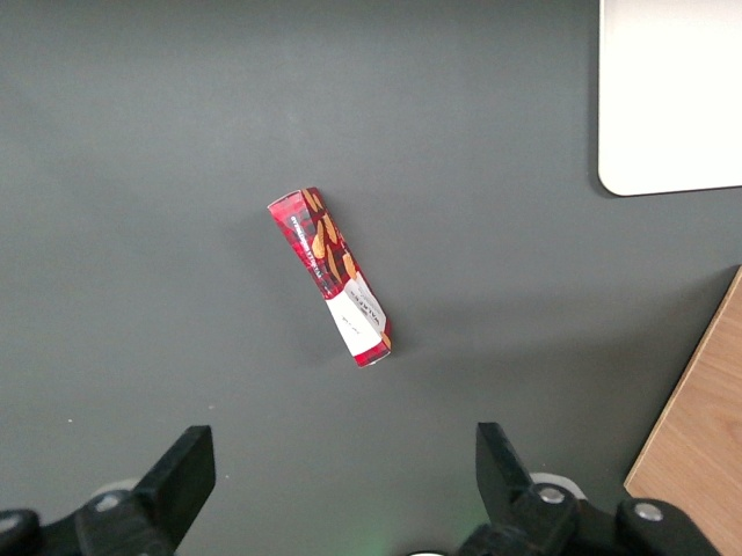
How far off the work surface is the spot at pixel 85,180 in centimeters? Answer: 0.0 centimetres.
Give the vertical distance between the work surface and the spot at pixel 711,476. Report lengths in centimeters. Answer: 13.2 centimetres.
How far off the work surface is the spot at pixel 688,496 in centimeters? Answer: 11.8 centimetres.
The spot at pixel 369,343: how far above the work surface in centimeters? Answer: 10.9 centimetres.
